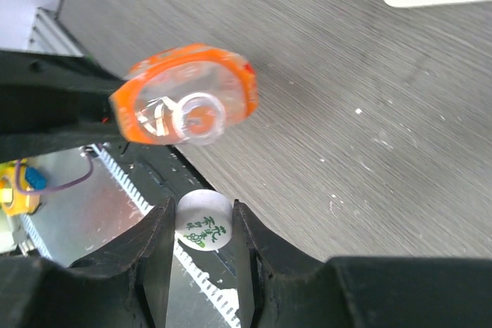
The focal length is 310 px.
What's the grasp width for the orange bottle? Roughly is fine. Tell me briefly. Around 109 millimetres, I'd say.
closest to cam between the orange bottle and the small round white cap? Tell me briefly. The small round white cap, I think.
